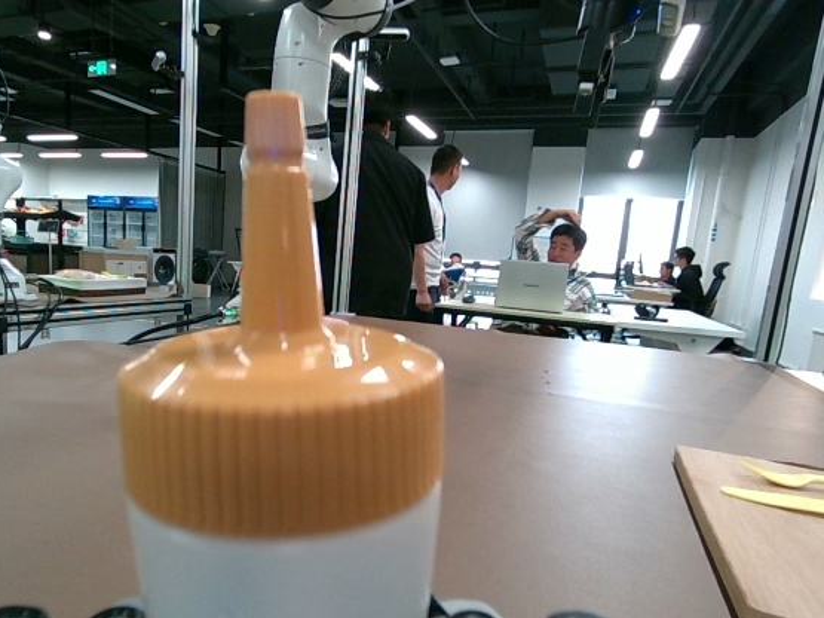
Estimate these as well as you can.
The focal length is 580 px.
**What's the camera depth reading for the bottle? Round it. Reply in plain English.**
The camera is 8 centimetres from the bottle.

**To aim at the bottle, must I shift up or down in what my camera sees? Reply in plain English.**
The gripper should go up.

